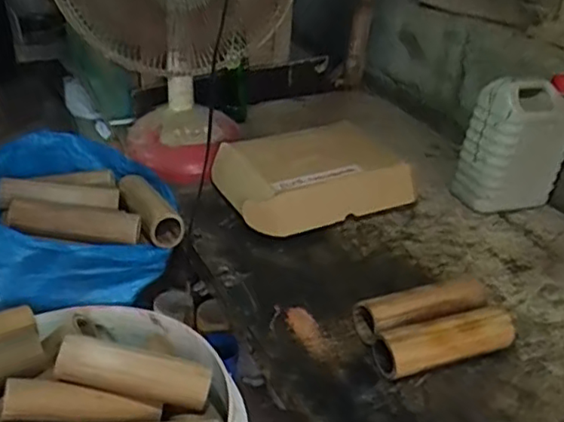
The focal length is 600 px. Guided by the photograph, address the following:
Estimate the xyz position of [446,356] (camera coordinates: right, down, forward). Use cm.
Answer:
(20.1, 17.7, 73.4)

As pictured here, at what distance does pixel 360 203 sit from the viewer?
3.283ft

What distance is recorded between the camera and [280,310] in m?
0.824

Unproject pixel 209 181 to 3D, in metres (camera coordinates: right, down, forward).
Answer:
(-0.134, -0.055, 1.101)

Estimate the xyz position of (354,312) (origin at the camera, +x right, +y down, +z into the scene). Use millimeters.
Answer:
(97, 135, 798)

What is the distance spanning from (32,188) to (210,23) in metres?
0.395

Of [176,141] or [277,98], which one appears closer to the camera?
[176,141]

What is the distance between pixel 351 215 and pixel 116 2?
546mm

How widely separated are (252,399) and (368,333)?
2.178ft

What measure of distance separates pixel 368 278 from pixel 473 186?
31.8 centimetres

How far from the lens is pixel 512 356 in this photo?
778mm

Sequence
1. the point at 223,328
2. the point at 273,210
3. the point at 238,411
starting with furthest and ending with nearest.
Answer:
the point at 223,328
the point at 273,210
the point at 238,411

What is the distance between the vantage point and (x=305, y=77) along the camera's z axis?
4.842ft

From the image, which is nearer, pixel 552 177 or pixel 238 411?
pixel 238 411

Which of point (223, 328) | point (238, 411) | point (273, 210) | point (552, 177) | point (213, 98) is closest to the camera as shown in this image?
point (238, 411)

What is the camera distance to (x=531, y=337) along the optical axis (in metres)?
0.815

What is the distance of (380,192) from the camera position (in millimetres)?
1003

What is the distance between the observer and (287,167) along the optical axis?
1024mm

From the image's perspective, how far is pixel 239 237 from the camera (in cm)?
95.1

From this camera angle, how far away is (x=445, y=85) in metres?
1.359

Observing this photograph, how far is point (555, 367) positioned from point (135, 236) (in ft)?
1.982

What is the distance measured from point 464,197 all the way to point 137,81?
0.730 meters

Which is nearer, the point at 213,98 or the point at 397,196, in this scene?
the point at 397,196
